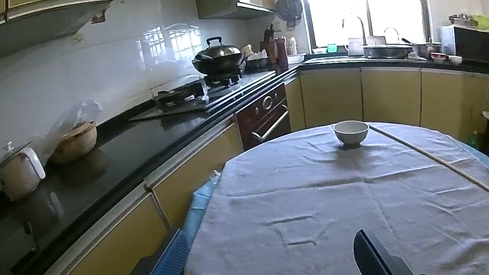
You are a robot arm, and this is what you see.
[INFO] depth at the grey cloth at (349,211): 48cm
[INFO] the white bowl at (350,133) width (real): 10cm
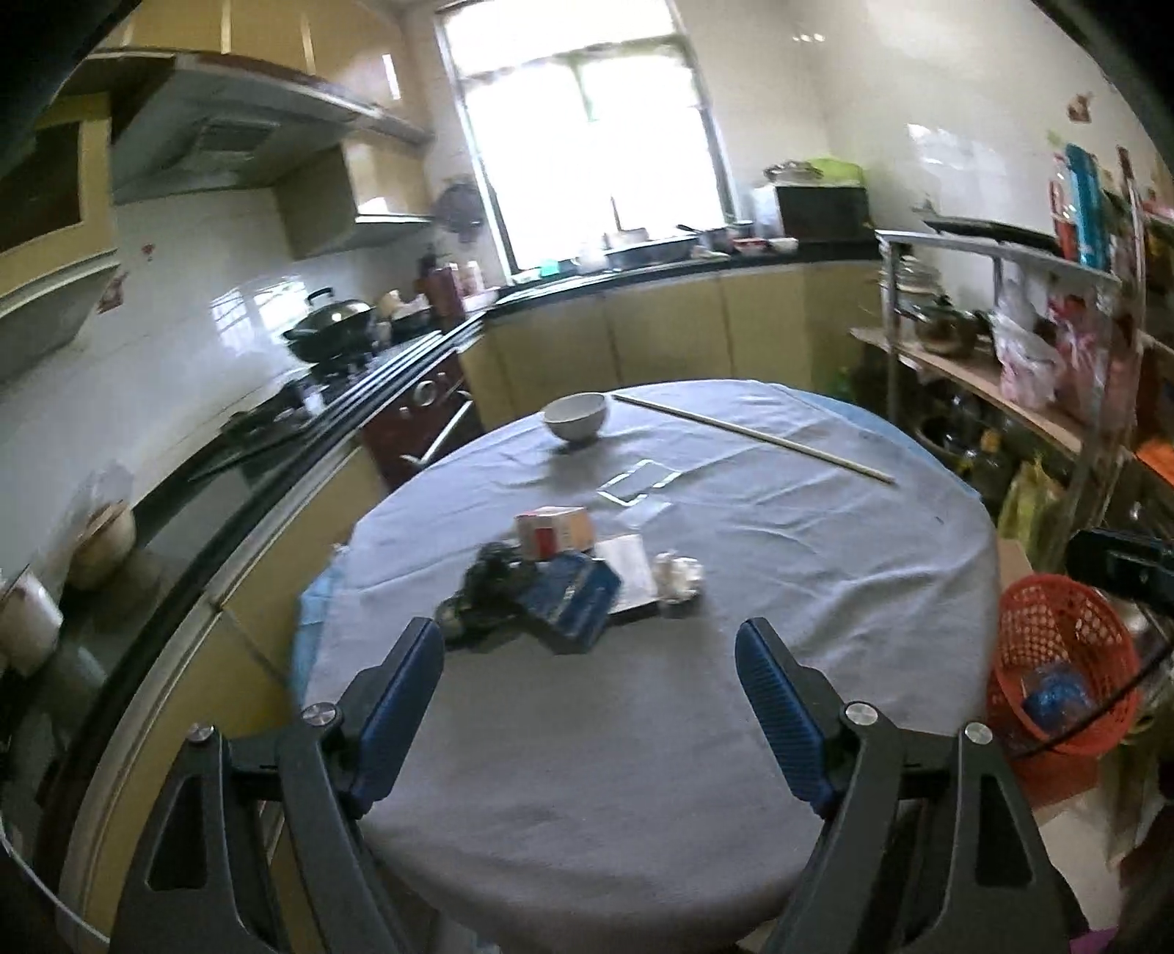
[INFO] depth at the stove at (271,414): 79cm
